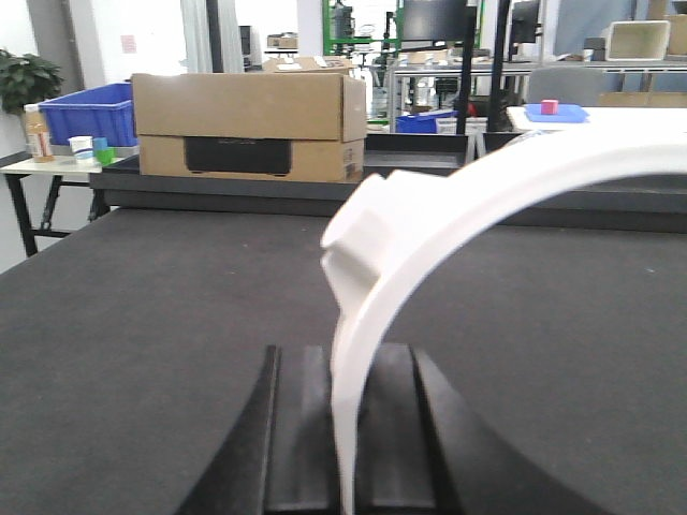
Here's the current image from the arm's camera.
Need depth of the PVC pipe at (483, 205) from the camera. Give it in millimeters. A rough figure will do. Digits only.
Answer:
84
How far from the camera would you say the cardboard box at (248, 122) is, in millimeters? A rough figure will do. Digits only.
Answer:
1082
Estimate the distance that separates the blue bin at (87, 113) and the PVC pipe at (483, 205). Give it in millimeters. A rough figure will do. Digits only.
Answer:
1888
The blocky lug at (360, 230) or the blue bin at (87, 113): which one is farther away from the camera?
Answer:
blue bin
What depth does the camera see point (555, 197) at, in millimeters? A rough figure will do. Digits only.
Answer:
965
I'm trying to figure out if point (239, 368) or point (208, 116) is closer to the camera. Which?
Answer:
point (239, 368)
